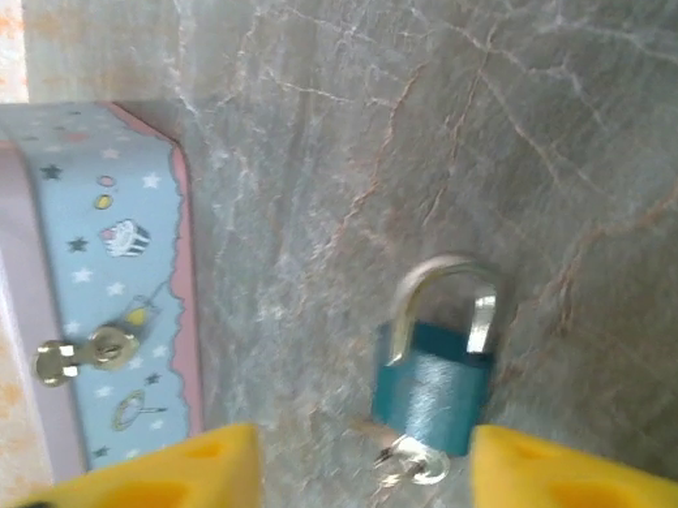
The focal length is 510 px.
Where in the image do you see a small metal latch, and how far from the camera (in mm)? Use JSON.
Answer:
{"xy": [82, 357], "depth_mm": 222}

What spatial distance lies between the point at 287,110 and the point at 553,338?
9.8cm

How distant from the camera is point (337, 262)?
14.6cm

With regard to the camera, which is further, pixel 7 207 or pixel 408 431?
pixel 7 207

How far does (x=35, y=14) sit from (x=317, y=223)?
1.360 feet

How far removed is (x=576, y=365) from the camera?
0.295 ft

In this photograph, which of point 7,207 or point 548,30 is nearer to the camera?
point 548,30

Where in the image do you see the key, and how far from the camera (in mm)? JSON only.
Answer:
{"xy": [408, 465], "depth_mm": 134}

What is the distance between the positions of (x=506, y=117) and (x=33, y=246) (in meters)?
0.18

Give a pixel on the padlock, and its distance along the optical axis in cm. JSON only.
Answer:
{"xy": [430, 395], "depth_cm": 10.8}

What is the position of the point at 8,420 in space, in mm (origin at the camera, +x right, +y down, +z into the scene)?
(-449, 226, 712)

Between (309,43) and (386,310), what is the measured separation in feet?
0.24

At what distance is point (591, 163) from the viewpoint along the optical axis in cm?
8.0

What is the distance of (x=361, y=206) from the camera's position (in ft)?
0.43

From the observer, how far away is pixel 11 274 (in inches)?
7.64

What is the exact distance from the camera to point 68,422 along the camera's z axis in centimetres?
23.3

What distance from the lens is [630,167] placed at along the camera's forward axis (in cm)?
7.5

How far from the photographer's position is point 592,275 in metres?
0.08

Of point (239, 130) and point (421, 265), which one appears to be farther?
point (239, 130)

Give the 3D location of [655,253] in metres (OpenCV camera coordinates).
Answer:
(0.048, 0.000, 0.075)

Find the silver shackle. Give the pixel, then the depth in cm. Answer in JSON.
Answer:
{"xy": [447, 295], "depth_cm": 11.3}
